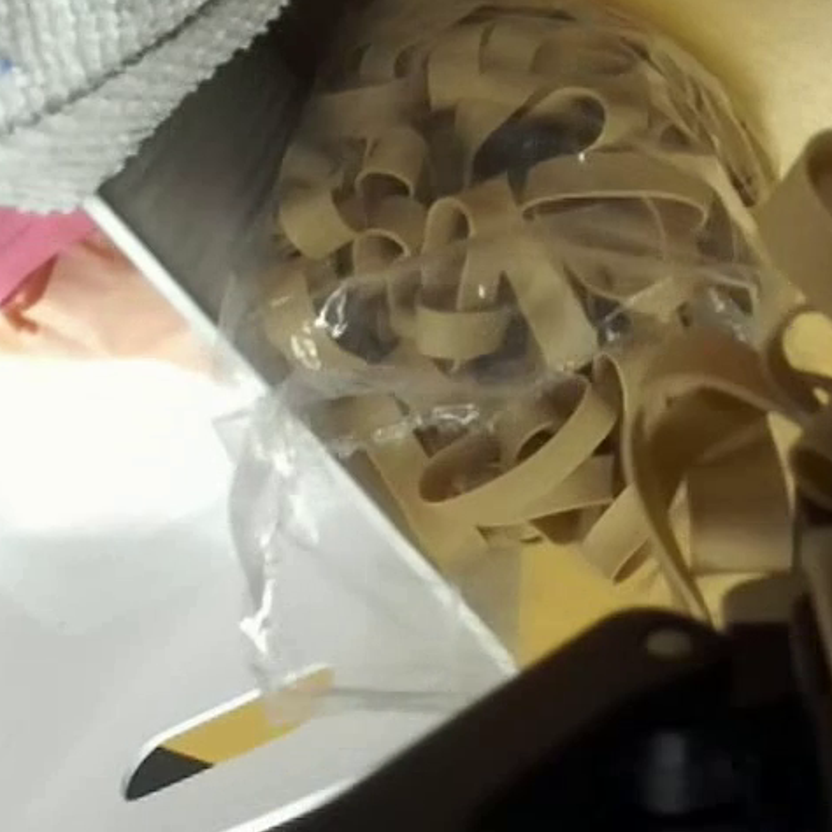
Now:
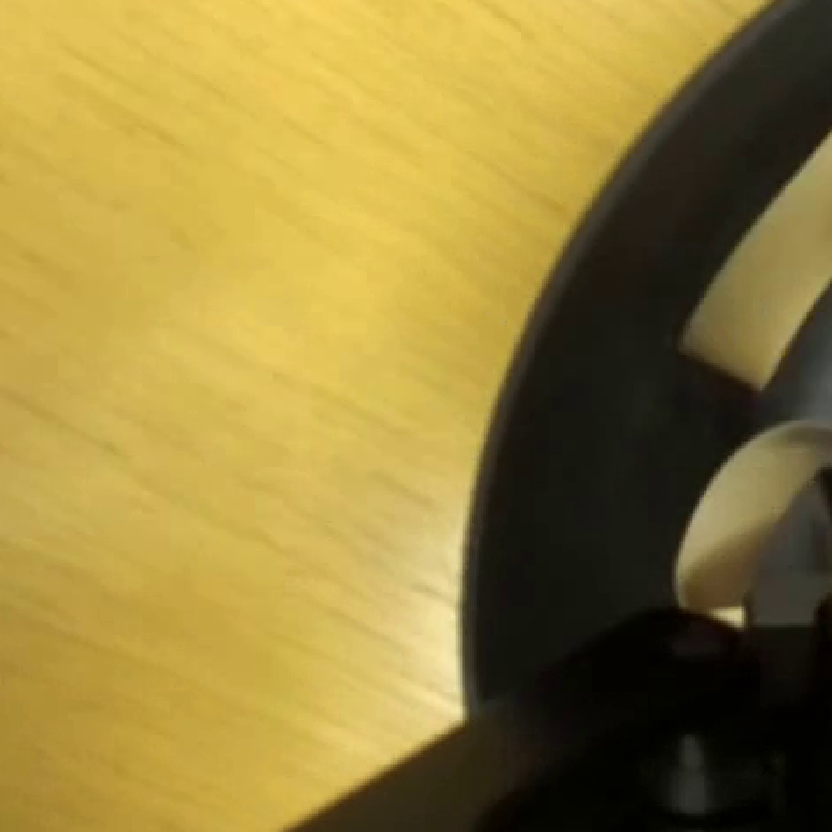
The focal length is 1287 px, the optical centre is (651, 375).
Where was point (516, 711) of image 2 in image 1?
on the gripper
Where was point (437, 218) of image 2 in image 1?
out of view
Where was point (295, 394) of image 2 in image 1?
out of view
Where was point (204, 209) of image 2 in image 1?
out of view
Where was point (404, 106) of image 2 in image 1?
out of view
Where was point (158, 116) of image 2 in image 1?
out of view
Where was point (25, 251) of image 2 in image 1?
out of view
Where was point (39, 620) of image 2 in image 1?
out of view
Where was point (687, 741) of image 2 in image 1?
on the gripper
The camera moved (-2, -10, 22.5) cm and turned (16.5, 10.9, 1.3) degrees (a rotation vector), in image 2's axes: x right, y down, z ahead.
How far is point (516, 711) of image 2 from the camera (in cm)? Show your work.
In image 1: it moves with the camera, so can't triangulate
Estimated depth ≈ 10.8 cm
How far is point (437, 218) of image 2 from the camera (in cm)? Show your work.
In image 1: out of view, so can't triangulate
Estimated depth ≈ 18.7 cm
